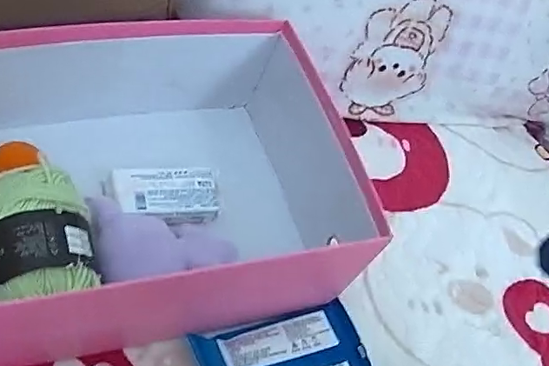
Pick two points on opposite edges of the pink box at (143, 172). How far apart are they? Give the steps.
True size: about 22.9 cm
Opposite edges: (116, 23), (174, 336)
Size in the image = sqrt((174 - 116)^2 + (336 - 23)^2) = 318 px
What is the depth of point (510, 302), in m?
0.550
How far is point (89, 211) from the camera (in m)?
0.461
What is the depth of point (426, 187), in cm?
59.6
